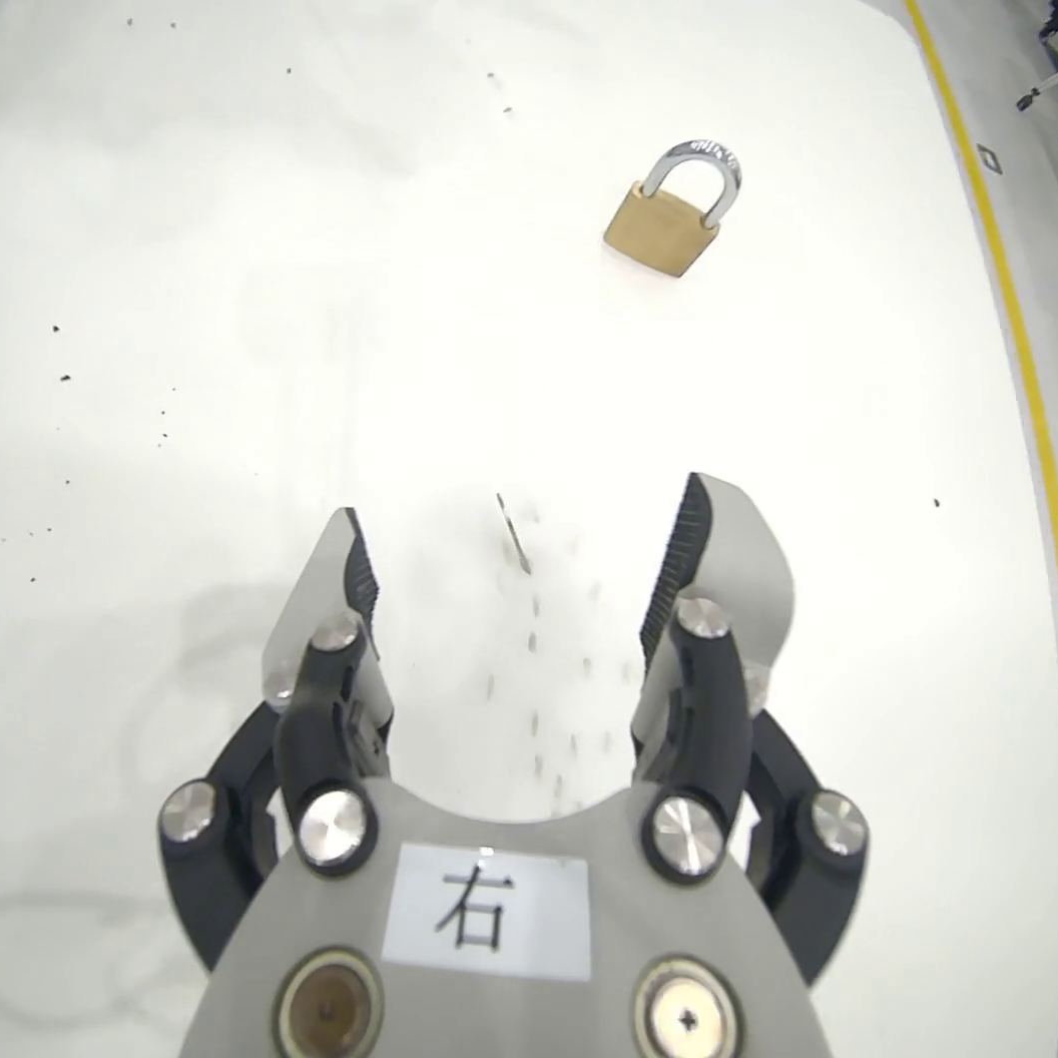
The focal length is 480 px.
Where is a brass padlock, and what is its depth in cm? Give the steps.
Location: (658, 229)
Edge pixels: (643, 263), (713, 142)
Span in the image = √((713 − 643)² + (263 − 142)²) = 140 px
Actual span ≈ 5.7 cm
Distance from the camera = focal length × actual span / span in the image = 480 × 5.7 / 140 = 19.5 cm
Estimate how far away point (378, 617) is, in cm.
17.5
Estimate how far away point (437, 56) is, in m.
0.24
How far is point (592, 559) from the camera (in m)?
0.20
